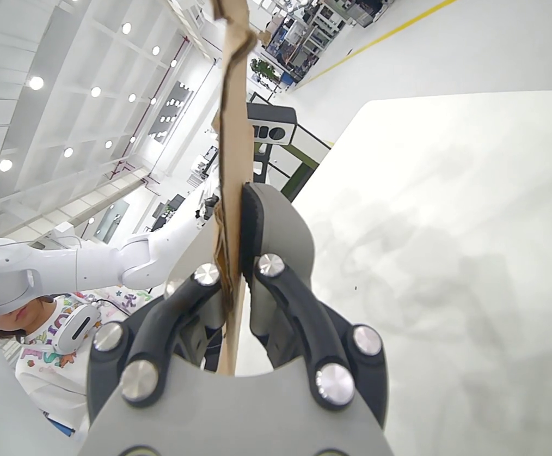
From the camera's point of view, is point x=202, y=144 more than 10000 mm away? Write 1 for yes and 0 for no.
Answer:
0
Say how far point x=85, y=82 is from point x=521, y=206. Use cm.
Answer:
597.6
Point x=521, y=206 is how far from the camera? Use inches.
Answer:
8.9
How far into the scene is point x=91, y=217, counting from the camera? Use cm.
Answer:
525.8
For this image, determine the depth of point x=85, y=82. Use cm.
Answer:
409.9
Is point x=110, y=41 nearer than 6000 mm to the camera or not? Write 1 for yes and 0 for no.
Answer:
1
